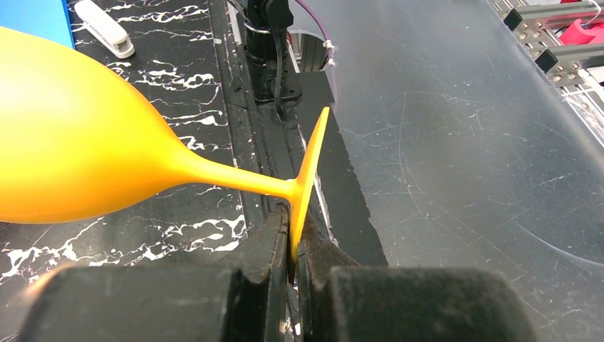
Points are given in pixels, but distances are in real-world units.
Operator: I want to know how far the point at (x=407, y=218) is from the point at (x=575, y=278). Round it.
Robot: Approximately 21 cm.
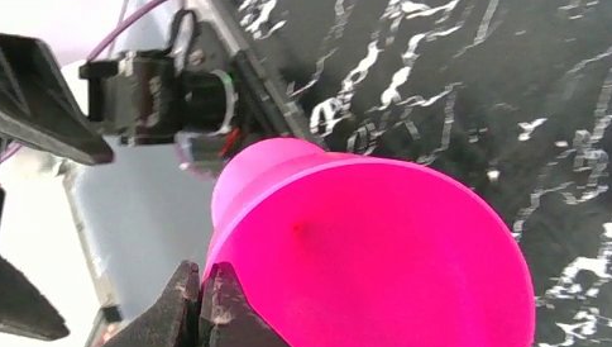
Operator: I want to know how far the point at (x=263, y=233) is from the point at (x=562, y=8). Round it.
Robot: Approximately 22 cm.
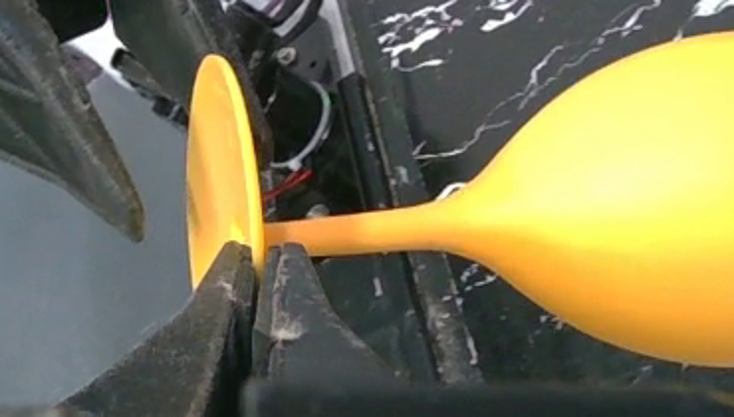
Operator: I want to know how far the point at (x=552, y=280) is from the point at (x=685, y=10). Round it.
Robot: Approximately 32 cm.
